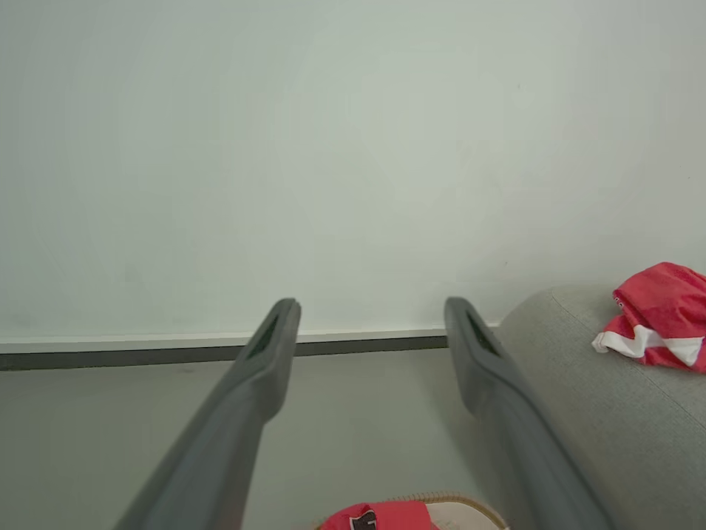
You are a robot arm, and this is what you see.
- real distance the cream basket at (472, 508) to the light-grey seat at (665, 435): 23.8 centimetres
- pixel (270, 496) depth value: 51.5 centimetres
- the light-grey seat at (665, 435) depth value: 37.6 centimetres
